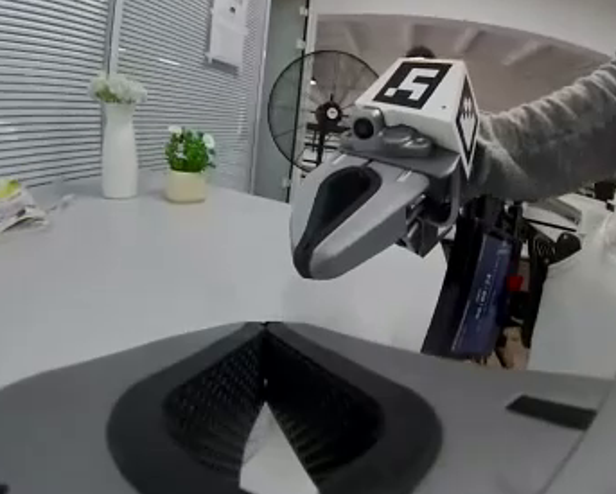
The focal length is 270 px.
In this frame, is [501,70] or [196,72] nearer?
[196,72]

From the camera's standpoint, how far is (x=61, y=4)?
1.260 ft

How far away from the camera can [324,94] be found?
160.9 cm

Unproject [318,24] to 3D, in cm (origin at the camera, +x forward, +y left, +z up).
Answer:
(235.3, -20.1, 241.9)

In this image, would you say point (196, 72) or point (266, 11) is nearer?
point (196, 72)

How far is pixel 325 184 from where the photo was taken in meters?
0.21

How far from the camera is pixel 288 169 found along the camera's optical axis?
280.2 cm

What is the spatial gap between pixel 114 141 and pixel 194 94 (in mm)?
758

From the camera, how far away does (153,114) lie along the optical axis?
35.83 inches

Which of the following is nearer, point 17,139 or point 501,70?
point 17,139

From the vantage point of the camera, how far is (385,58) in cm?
305.4

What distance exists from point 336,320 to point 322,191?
0.18 meters

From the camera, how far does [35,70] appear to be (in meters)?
0.42

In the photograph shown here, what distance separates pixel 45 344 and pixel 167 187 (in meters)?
0.51

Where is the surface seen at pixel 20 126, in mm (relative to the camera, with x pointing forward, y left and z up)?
(453, 804, 294)

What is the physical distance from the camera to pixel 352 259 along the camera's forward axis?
0.551ft

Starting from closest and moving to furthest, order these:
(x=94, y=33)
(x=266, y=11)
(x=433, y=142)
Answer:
(x=433, y=142) < (x=94, y=33) < (x=266, y=11)

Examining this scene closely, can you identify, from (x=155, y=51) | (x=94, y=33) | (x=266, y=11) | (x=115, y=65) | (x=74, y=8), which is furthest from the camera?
(x=266, y=11)

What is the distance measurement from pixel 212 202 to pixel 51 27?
741 mm

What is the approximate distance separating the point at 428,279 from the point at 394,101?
1.094 ft

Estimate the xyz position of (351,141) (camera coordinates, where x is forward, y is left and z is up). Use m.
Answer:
(0.219, -0.039, 0.089)

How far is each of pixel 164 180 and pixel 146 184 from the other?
0.08m

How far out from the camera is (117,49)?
619 mm
